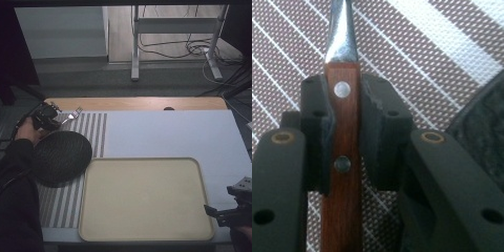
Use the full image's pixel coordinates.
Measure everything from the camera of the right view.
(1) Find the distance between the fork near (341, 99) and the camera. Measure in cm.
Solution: ~10.2 centimetres
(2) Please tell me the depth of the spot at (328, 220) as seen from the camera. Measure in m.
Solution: ~0.096 metres
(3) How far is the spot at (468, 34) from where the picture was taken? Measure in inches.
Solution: ~4.7 inches
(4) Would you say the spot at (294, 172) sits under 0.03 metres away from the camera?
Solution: No
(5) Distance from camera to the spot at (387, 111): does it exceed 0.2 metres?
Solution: No
